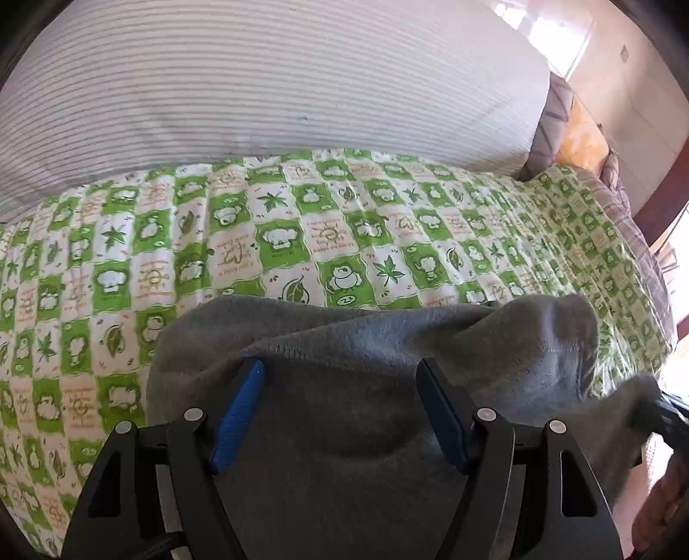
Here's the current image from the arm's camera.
Question: Which is closer to the camera if you compare point [562, 234] and point [225, 206]? Answer in a sentence.
Answer: That would be point [225, 206].

Question: Looking at this photo, is point [450, 152] or the large white ribbed pillow @ [259, 78] farther from where the picture was taken? Answer in a sentence.
Answer: Point [450, 152] is deeper.

Question: Find the distance between point [562, 234] and the large white ribbed pillow @ [259, 78]. Tell me briefly.
Answer: Around 569mm.

Question: Is point [179, 340] at less than 54mm from the camera?
Answer: No.

Question: Check if point [137, 149] is closer to camera than point [143, 286].
Answer: No.

